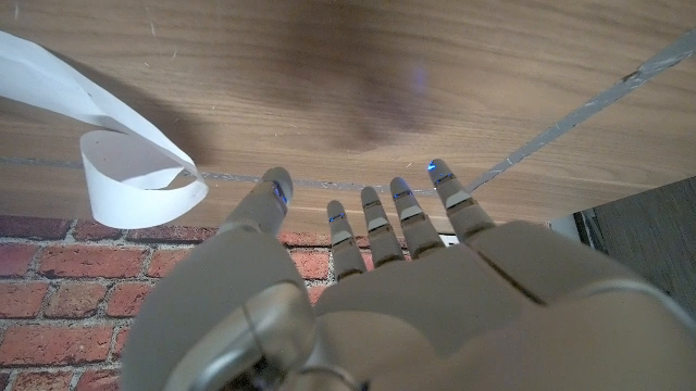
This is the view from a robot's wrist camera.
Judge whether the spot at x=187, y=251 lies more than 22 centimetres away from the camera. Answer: yes
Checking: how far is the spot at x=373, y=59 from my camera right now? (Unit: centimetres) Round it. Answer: Maybe 15 centimetres.
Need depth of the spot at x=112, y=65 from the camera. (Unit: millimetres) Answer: The camera is 156 millimetres from the spot at x=112, y=65.
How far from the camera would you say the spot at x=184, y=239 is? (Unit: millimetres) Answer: The camera is 524 millimetres from the spot at x=184, y=239.
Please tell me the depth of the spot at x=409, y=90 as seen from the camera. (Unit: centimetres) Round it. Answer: 17 centimetres, roughly.
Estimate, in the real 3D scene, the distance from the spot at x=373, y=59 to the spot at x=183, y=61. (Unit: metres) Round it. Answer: Just about 0.12 metres.
